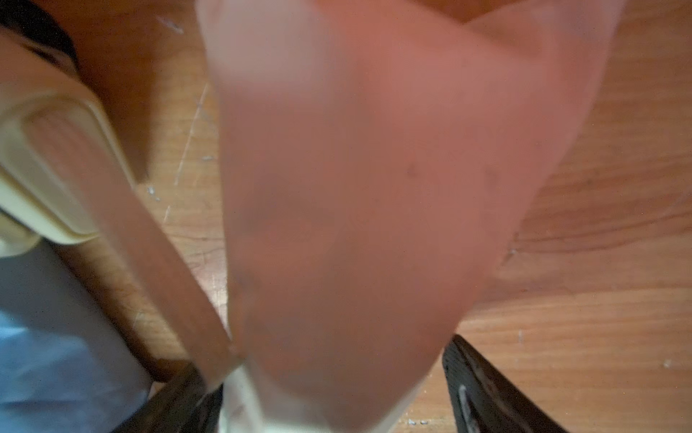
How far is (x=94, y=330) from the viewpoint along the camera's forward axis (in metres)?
0.108

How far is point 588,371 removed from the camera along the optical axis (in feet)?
0.351

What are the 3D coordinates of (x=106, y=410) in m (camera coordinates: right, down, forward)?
(-0.102, 0.082, 0.107)

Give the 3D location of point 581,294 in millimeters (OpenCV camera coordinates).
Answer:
(94, 30, 94)

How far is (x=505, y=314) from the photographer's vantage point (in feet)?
0.328

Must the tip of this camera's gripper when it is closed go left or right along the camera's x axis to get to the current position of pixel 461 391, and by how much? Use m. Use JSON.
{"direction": "right", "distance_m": 0.044}

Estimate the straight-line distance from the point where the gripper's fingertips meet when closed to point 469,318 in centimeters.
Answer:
5.6

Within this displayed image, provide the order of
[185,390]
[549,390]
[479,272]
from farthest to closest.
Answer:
[549,390], [479,272], [185,390]

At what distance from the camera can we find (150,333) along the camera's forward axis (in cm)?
12.3

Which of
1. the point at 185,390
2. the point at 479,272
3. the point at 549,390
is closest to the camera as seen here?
the point at 185,390

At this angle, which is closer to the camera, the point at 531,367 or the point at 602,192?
the point at 602,192

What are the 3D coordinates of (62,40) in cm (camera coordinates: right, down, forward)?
(-8.3, -4.8, 7.3)

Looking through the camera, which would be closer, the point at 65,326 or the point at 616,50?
the point at 616,50

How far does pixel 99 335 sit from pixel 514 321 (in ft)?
0.596

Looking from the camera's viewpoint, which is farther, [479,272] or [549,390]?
[549,390]

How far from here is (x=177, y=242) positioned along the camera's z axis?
0.101 metres

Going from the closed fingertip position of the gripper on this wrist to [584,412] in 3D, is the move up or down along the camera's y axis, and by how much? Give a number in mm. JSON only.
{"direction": "down", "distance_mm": 39}

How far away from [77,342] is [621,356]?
8.99 inches

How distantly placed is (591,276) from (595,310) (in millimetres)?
16

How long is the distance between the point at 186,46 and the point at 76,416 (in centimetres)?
14.0

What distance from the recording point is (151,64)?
0.253 ft

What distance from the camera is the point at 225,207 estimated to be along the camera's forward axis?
0.291ft

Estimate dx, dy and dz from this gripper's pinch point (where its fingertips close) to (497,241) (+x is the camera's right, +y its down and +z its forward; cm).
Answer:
(5.7, -4.0, -0.7)

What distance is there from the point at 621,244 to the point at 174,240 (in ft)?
0.555

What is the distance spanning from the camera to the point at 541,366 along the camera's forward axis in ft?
0.355

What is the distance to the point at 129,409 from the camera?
0.377ft

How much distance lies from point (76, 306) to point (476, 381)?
0.161m
